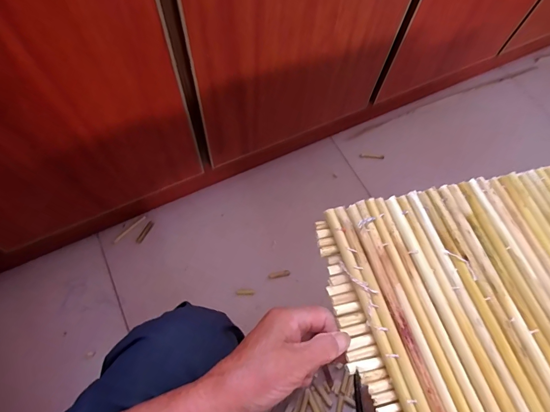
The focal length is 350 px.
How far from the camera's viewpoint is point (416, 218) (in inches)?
12.49

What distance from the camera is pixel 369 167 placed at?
84.2 cm

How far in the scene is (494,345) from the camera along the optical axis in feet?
0.91

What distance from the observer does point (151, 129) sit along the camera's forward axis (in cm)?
51.0

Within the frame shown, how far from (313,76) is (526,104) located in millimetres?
700

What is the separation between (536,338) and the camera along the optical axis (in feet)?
0.91

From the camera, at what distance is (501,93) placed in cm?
94.3

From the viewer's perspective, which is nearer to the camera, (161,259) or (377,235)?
(377,235)

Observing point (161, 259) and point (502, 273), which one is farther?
point (161, 259)

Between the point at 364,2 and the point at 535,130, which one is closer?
the point at 364,2

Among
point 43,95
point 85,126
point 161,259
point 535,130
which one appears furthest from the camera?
point 535,130

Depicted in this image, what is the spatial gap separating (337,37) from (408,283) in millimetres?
407

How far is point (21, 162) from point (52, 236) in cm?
23.8

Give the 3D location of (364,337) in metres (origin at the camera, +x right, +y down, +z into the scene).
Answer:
(0.072, 0.107, 0.286)

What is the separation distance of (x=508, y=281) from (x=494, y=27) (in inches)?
26.05

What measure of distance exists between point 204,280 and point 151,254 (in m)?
0.13

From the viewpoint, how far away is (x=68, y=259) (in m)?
0.75

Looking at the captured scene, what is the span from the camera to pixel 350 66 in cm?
61.7

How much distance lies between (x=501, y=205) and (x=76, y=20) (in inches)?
17.04

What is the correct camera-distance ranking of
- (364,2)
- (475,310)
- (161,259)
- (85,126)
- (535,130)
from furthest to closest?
(535,130), (161,259), (364,2), (85,126), (475,310)

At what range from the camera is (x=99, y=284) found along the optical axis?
0.72 metres

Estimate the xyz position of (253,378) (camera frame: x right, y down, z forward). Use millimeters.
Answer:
(-15, 119, 243)

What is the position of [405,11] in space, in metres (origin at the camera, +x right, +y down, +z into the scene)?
(0.209, -0.313, 0.564)
